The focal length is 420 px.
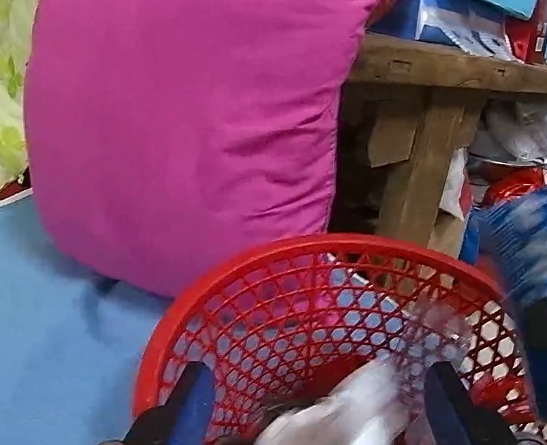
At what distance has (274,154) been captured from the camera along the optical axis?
27.7 centimetres

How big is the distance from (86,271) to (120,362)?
147 mm

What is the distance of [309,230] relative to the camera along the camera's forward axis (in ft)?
1.053

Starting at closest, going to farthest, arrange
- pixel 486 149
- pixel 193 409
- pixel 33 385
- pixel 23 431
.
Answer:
pixel 193 409, pixel 23 431, pixel 33 385, pixel 486 149

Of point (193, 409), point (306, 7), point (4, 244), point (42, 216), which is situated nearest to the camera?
point (193, 409)

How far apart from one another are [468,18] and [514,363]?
1.595ft

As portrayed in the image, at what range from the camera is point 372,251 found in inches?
10.89

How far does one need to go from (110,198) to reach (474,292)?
0.289 m

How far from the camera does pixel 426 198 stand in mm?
566

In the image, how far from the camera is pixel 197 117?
0.275 metres

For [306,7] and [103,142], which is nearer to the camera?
[306,7]

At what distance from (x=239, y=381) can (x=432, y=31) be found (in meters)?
0.439

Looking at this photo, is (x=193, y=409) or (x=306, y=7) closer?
(x=193, y=409)

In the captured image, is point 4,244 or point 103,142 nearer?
point 103,142

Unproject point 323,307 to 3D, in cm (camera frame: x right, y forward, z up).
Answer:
(3.5, 28.9, -5.9)

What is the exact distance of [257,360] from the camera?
0.277 meters

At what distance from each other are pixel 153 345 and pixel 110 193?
0.590 ft

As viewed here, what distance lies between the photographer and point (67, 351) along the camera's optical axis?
34.0cm

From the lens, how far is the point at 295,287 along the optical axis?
0.908 feet

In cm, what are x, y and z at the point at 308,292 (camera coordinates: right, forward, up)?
(2.3, 28.1, -4.8)

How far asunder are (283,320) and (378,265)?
0.252 ft

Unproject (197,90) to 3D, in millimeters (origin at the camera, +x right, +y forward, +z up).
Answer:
(-52, 271, 90)

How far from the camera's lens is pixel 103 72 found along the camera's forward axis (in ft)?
0.983
